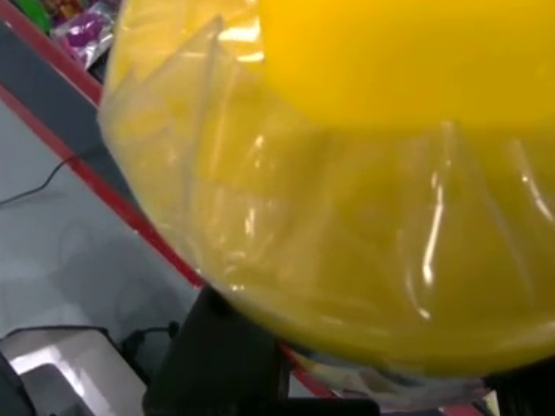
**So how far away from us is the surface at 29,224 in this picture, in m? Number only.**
1.28

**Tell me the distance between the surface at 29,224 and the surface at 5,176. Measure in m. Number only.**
0.14

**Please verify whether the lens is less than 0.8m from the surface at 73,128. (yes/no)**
No

